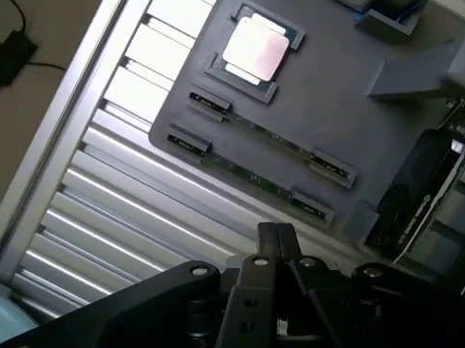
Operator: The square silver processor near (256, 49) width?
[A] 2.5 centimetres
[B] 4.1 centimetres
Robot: [B] 4.1 centimetres
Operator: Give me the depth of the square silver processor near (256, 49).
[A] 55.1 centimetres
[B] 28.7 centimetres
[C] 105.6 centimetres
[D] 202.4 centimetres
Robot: [B] 28.7 centimetres
